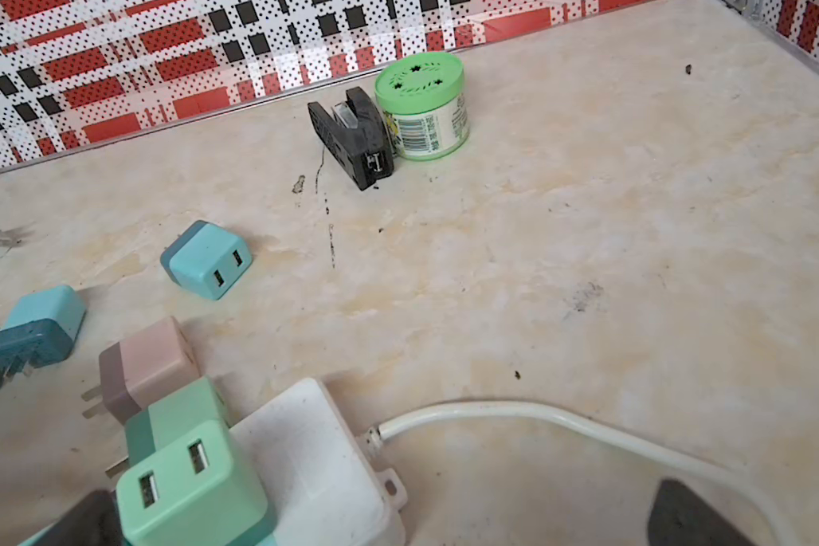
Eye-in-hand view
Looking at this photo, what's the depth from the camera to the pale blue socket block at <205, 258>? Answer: 348 mm
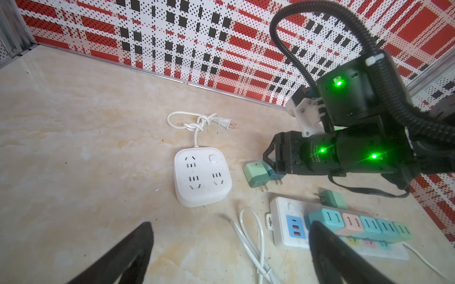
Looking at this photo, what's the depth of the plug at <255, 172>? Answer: 333 mm
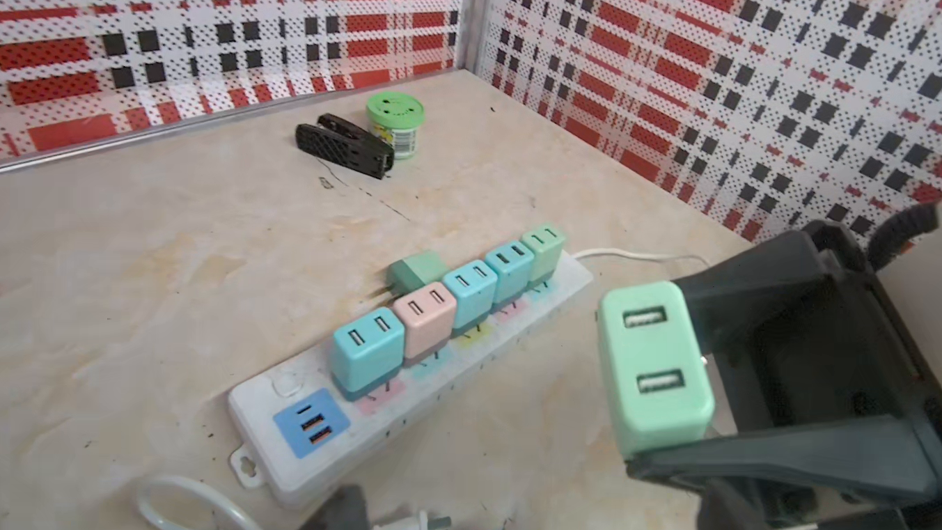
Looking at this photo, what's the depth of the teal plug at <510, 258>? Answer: 378 mm
